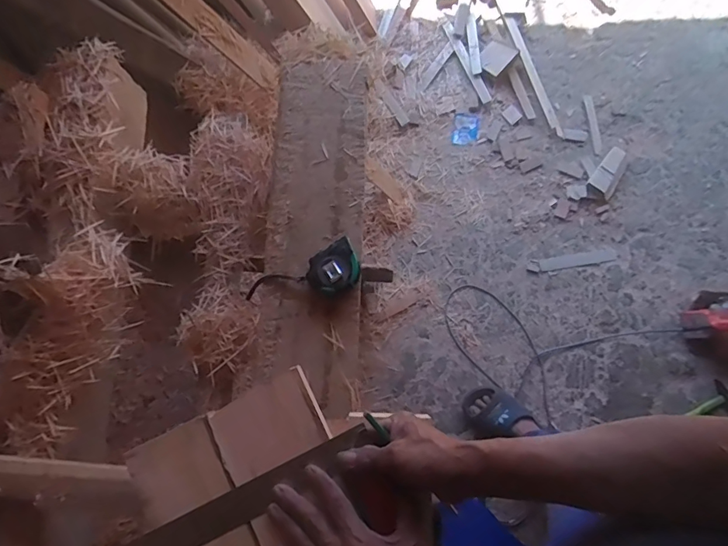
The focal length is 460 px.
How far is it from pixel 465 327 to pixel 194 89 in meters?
0.93

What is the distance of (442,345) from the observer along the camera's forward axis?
130.0 cm

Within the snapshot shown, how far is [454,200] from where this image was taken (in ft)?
4.49

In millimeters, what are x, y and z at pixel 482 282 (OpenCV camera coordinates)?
(346, 28, 1331)

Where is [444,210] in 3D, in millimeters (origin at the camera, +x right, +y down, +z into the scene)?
(243, -187, 1366)

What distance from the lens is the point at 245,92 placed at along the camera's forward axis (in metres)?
1.13

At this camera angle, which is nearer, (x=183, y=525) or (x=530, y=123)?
(x=183, y=525)

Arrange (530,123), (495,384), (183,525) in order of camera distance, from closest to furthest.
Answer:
(183,525) < (495,384) < (530,123)

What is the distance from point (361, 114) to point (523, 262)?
0.83 metres

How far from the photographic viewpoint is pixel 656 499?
14.70 inches

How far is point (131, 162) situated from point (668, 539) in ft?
2.66

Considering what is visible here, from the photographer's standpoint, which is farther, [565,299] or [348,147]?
[565,299]

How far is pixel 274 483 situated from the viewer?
0.48 m

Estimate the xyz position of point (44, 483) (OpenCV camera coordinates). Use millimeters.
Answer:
(-392, 258, 559)

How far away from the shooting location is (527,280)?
132.0 cm

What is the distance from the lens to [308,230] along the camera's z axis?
0.66 meters

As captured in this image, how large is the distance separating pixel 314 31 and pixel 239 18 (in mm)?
596

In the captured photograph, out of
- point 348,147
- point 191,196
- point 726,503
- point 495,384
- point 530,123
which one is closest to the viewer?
point 726,503

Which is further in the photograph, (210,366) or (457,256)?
(457,256)

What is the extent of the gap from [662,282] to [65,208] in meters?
1.44

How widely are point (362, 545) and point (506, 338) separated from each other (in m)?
0.95

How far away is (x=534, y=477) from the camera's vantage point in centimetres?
41.7

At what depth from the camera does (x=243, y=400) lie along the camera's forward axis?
50.3 centimetres
